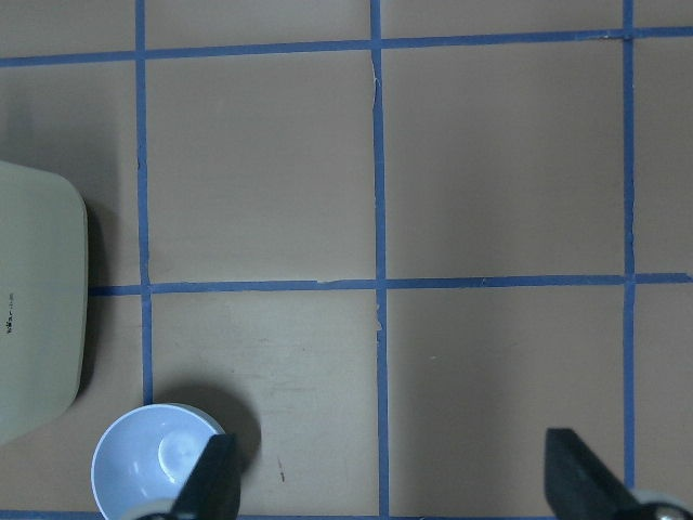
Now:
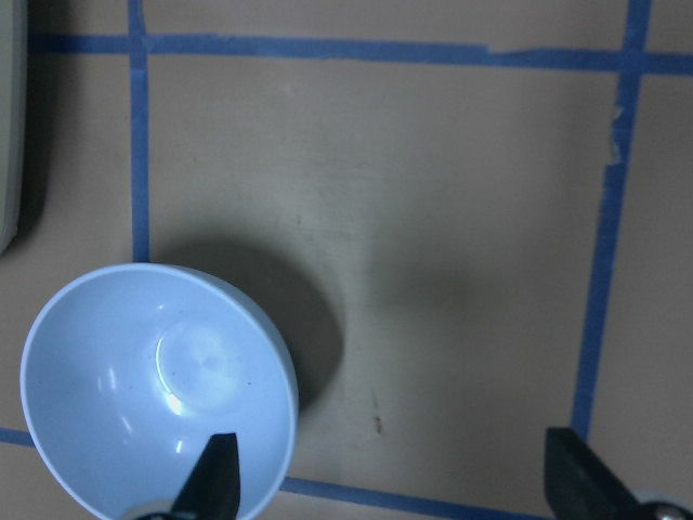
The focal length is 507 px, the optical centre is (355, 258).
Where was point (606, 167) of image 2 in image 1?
[377, 331]
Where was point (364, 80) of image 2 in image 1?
[260, 300]
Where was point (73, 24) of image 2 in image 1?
[110, 281]
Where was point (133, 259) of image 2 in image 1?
[143, 400]
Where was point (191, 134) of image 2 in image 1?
[174, 331]
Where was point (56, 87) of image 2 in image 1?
[101, 312]
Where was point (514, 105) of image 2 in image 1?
[331, 307]
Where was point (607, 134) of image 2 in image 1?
[374, 317]
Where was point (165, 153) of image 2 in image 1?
[160, 342]
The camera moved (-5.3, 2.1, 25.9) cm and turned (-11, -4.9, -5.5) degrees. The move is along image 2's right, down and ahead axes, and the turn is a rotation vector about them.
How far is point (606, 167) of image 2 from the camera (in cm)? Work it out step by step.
Match in image 1: (377, 331)
Lens distortion: small
Without the rotation = (377, 331) rotated by (11, 4.9, 5.5) degrees = (418, 237)
Shift in x = 418 - 606 = -188 px
Pixels from centre = 418 - 355 = 63 px
Depth = (focal length · move right - pixels from centre · move ahead) / shift = (507 · (-5.3) - 63 · 25.9) / (-188) = (-2687.1 - 1631.7) / (-188) = -4318.8 / (-188) = 23.0 cm
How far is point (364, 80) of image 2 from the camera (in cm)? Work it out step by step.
Match in image 1: (260, 300)
Lens distortion: small
Without the rotation = (260, 300) rotated by (11, 4.9, 5.5) degrees = (305, 195)
Shift in y = 195 - 80 = 115 px
Pixels from centre = 195 - 258 = -63 px
Depth = (focal length · move down - pixels from centre · move ahead) / shift = (507 · 2.1 - (-63) · 25.9) / 115 = (1064.7 - (-1631.7)) / 115 = 2696.4 / 115 = 23.4 cm
